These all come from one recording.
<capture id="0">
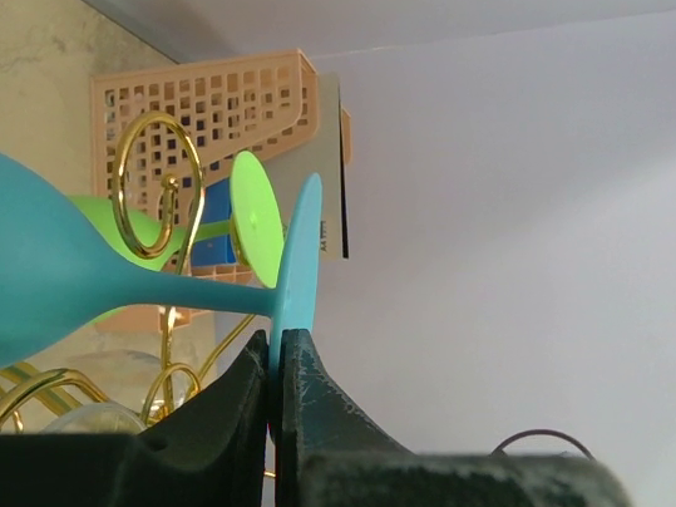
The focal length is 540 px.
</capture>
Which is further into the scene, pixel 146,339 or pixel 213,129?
Pixel 146,339
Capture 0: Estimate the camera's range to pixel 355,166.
100.5 cm
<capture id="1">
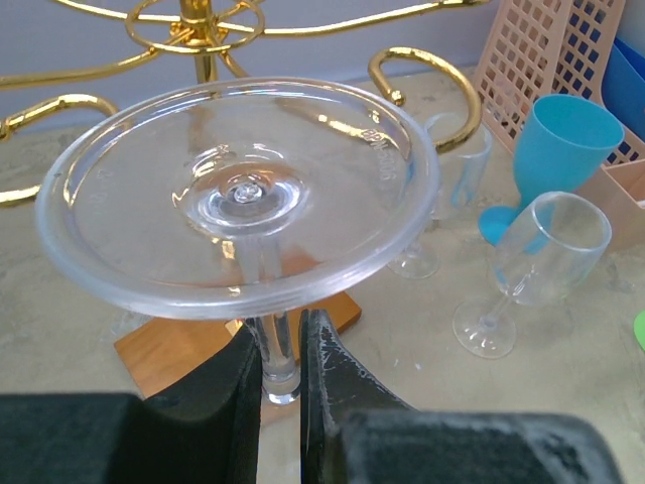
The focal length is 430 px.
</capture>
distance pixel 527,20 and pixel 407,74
23.3 cm
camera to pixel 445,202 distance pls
40.0 cm
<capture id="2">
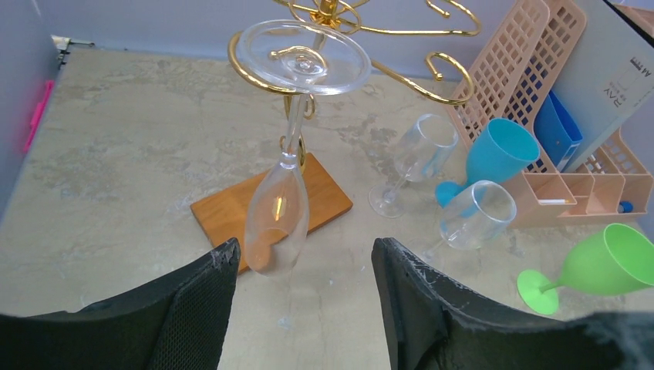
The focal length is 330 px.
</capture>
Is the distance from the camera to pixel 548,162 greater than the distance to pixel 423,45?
No
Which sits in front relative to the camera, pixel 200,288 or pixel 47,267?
Pixel 200,288
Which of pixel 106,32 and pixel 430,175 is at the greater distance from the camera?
Pixel 106,32
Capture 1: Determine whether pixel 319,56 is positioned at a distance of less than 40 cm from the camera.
No
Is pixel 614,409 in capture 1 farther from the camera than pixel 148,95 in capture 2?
No
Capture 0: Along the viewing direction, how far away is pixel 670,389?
88.9 cm
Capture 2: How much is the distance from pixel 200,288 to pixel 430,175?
41.5 cm
